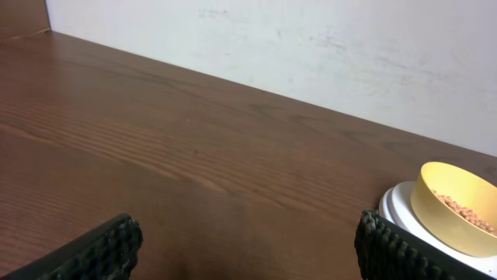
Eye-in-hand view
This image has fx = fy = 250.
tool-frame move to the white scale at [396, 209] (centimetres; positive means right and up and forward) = (+18.3, -14.3, +17.3)
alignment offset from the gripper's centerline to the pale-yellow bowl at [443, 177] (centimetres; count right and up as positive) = (+26.0, -12.1)
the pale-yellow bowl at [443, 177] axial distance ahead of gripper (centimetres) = 20.9
